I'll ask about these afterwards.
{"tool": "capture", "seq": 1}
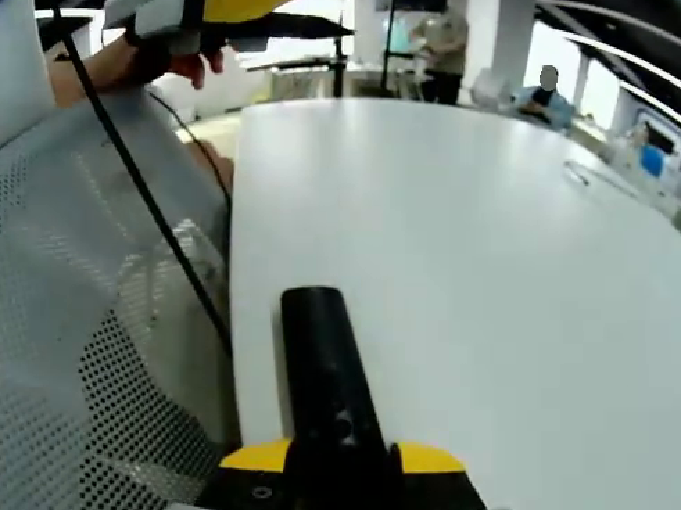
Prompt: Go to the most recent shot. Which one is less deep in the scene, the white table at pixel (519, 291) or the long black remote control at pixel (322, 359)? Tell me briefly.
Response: The long black remote control is the nearer one.

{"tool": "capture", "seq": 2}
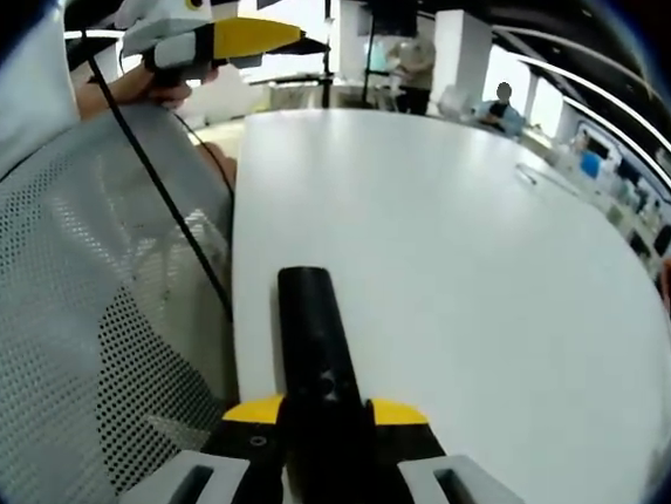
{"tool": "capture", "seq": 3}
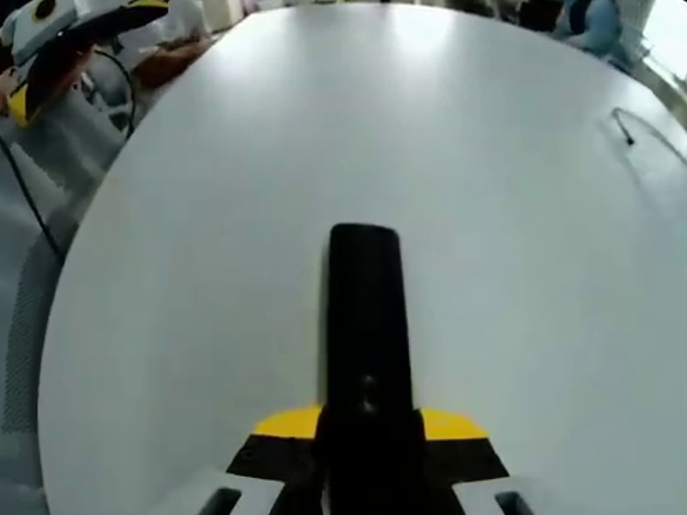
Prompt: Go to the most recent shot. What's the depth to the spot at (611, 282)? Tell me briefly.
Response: Somewhere near 0.138 meters.

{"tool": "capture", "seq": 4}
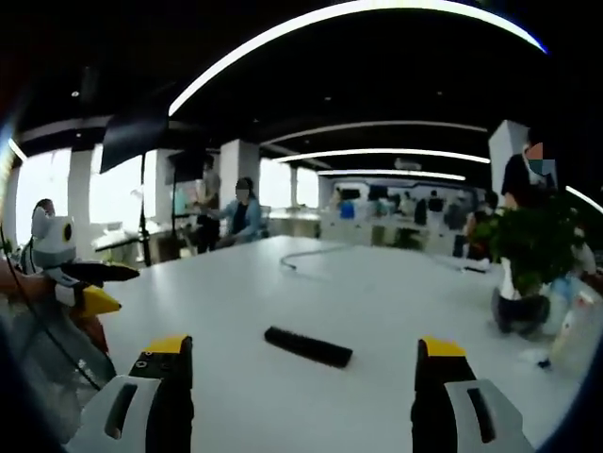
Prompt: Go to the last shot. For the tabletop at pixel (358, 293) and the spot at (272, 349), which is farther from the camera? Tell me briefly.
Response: That would be the tabletop at pixel (358, 293).

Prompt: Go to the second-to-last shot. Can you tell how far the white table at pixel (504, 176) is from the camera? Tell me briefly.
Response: Its depth is about 0.185 meters.

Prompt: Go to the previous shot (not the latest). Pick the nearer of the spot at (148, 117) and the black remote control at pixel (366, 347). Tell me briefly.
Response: Should be the black remote control at pixel (366, 347).

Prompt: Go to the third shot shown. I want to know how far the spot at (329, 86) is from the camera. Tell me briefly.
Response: 0.254 meters.

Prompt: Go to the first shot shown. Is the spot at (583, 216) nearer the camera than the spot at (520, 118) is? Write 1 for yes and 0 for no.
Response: 1

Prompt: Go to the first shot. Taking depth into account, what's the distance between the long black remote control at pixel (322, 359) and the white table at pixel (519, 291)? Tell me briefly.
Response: approx 0.159 meters

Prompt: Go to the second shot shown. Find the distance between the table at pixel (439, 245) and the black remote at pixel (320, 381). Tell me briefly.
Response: 0.171 meters or so.

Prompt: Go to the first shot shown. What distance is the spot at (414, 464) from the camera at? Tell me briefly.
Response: It's 0.074 meters away.

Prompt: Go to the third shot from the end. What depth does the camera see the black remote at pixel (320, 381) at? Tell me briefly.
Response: It's roughly 0.100 meters from the lens.

